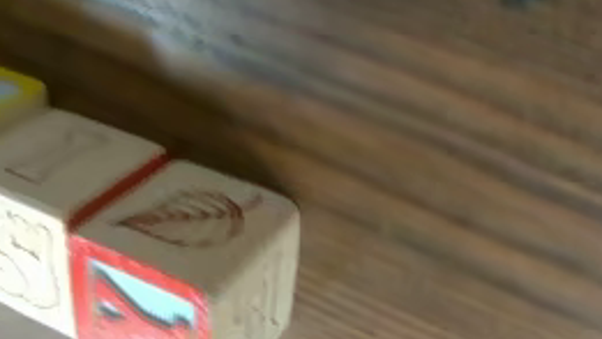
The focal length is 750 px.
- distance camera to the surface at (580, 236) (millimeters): 115
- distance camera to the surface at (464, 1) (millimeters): 108
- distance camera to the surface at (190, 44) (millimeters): 135
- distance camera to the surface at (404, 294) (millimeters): 136
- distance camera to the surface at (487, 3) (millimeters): 106
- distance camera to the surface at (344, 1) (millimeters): 116
